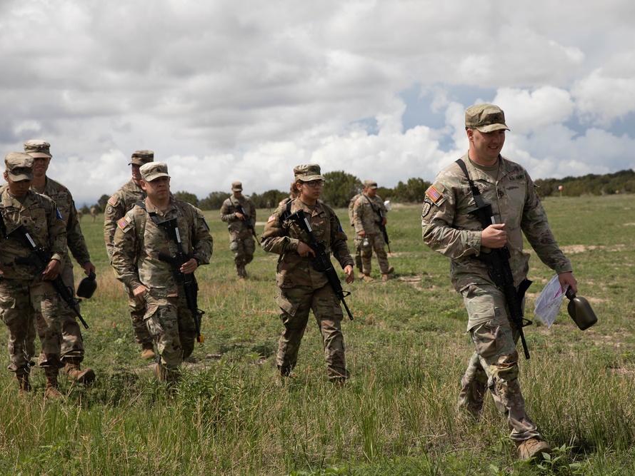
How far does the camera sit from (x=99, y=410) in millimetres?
5075

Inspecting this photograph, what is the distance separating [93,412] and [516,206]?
11.7 ft

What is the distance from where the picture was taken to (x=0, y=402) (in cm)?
503

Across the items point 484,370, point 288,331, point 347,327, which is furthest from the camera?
point 347,327

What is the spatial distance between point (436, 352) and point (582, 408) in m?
2.18

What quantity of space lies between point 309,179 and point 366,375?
1.97 meters

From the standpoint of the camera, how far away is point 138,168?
8.34 m

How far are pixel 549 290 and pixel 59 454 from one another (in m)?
3.55

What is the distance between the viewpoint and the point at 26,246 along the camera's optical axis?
245 inches

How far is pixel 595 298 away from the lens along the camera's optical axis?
11.5m

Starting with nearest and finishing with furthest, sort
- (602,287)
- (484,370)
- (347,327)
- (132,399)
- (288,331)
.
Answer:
(484,370) → (132,399) → (288,331) → (347,327) → (602,287)

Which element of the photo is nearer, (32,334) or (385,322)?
(32,334)

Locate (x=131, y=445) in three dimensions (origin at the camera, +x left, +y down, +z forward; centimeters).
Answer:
(124, 138, 422)

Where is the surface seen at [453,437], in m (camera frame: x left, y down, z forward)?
(-0.96, 1.40, 4.47)

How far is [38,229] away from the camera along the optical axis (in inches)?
248

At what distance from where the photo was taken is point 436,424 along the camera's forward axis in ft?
15.0

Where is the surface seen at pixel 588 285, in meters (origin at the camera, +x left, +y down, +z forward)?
(-5.47, 0.95, 12.93)

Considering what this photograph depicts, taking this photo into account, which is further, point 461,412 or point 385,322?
point 385,322

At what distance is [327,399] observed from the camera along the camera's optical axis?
17.2ft

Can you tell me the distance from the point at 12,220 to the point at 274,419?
134 inches

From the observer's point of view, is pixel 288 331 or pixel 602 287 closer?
pixel 288 331

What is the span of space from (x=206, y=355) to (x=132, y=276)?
2165mm

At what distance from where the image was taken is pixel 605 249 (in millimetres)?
20098
